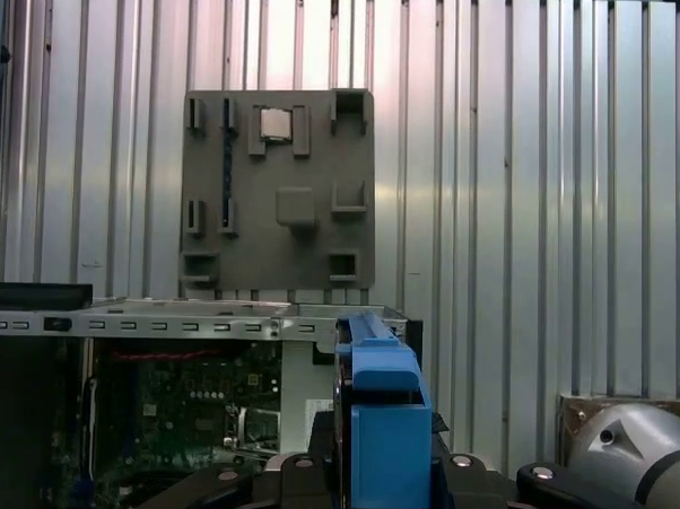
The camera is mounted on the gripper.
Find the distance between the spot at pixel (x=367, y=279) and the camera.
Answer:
About 49.1 centimeters
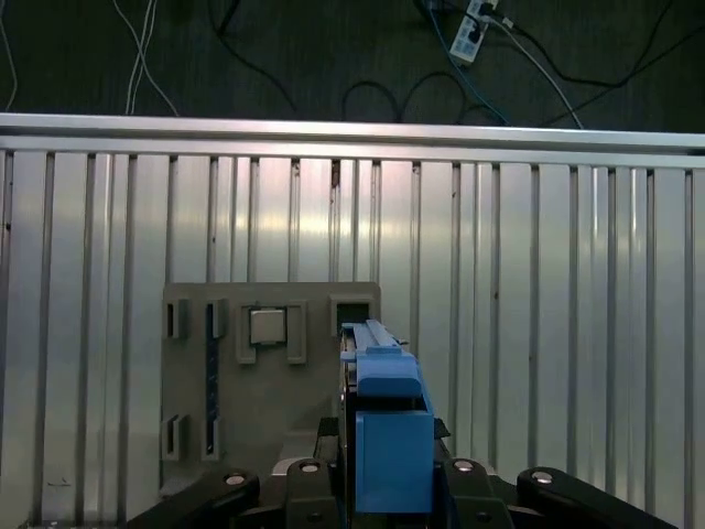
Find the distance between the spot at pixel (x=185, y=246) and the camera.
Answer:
About 42.7 centimeters
